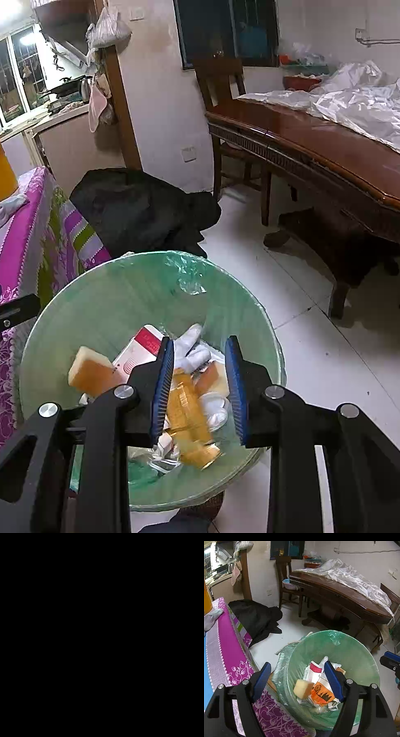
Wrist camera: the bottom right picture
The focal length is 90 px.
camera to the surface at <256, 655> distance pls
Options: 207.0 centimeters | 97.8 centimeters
97.8 centimeters

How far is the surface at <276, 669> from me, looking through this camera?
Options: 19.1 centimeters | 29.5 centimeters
19.1 centimeters

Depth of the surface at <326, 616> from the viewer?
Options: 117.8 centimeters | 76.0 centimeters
117.8 centimeters

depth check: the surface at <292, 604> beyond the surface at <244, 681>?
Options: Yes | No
Yes

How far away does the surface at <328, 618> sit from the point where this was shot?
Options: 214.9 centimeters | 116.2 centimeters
116.2 centimeters

